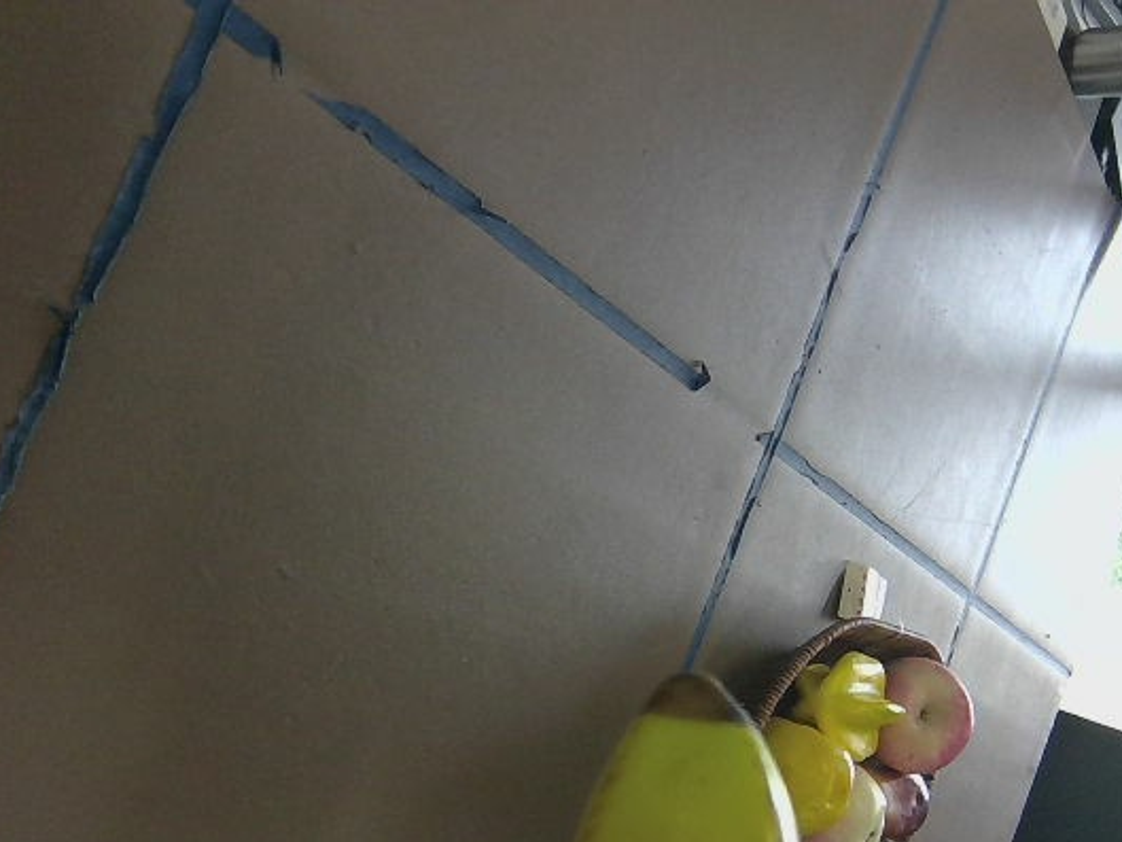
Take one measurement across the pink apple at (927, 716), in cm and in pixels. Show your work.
Actual span ≈ 8.0 cm
Opposite edges: (922, 772), (933, 660)
Apparent span = √((933 - 922)² + (772 - 660)²) = 113 px
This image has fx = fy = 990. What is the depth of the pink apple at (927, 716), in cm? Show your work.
Distance = focal length · actual span / apparent span = 990 · 8.0 / 113 = 70.1 cm
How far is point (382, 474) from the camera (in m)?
0.399
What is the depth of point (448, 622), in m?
0.443
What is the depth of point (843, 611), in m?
0.713
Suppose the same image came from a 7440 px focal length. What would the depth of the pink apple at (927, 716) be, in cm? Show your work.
Distance = focal length · actual span / apparent span = 7440 · 8.0 / 113 = 526.7 cm
